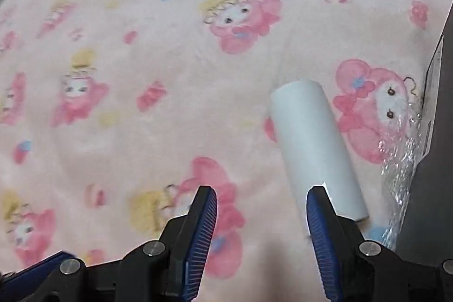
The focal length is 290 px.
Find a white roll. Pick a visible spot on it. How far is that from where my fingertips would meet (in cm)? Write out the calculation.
Where the fingertips would meet: at (262, 198), depth ~ 12.9 cm
White roll: at (310, 139), depth ~ 17.8 cm
Forward = object depth - fingertip depth = 17.8 - 12.9 = 4.9 cm
Right of the fingertips ~ 3.0 cm
Down from the fingertips ~ -2.3 cm
Distance = sqrt(forward**2 + right**2 + down**2) = sqrt(4.9**2 + 3.0**2 + (-2.3)**2) = 6.2 cm
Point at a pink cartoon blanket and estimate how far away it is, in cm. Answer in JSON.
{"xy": [117, 84], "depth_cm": 27.2}
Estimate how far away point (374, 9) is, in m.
0.252
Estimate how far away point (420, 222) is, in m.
0.128
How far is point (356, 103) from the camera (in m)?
0.213
